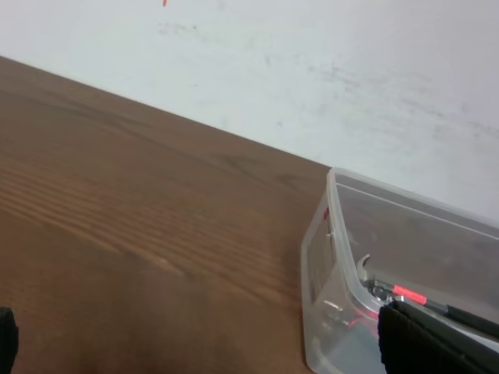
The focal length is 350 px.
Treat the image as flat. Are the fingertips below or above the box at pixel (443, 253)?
below
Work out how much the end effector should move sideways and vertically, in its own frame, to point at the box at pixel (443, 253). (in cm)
right by 26.6 / down by 16.0
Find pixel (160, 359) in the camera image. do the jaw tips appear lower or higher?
higher
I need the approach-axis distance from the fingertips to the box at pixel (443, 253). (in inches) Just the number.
10.1
